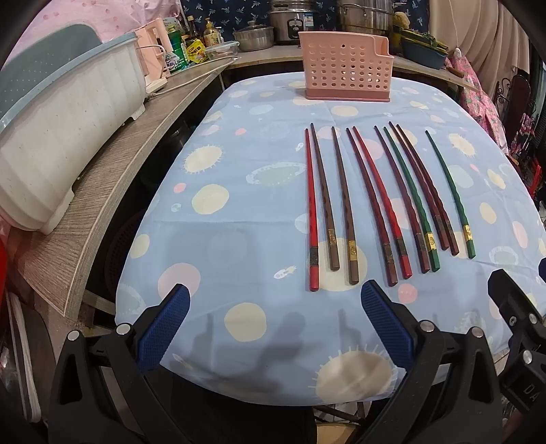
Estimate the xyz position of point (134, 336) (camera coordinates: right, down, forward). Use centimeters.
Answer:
(-5.5, 4.6, 6.0)

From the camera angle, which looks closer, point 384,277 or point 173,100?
point 384,277

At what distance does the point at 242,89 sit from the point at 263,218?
0.42 meters

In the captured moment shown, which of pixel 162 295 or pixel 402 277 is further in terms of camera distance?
pixel 162 295

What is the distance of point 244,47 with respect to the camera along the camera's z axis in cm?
68.5

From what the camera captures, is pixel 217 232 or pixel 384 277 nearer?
pixel 384 277

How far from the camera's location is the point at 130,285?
0.620 feet

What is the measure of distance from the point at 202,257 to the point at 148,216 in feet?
0.37

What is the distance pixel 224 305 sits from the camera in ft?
0.55

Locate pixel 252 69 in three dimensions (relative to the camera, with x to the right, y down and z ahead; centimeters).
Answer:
(-7.5, -53.6, 59.9)

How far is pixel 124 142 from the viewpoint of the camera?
264 mm

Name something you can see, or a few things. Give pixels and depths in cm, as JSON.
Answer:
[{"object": "table", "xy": [238, 212], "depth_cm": 22.5}]

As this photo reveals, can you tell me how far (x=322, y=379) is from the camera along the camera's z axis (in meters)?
0.12

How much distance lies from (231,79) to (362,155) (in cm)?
68.1

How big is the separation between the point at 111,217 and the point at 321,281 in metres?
0.23

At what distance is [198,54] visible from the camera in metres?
0.72

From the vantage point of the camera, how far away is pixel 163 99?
1.185 ft

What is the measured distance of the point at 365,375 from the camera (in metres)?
0.12
